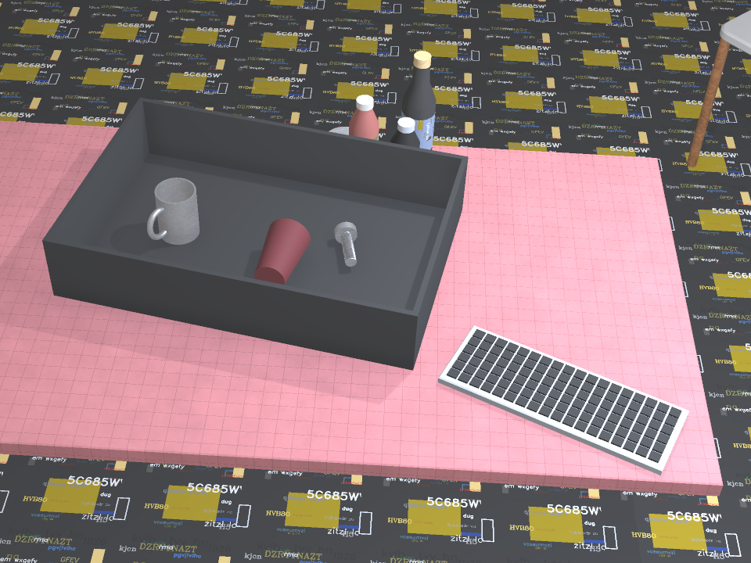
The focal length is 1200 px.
**Question:** How far from the cup near x=282, y=250 is the keyboard near x=565, y=399? [m] Answer in JSON.
**Answer:** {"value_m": 0.5}

**Question:** Along the viewing direction, how far away is the keyboard near x=565, y=399? [m] Answer in JSON.
**Answer:** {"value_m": 1.8}

**Question:** Please compute the straight-line distance between the bolt near x=346, y=240 and the mug near x=175, y=212. [m] Answer in JSON.
**Answer:** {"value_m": 0.3}

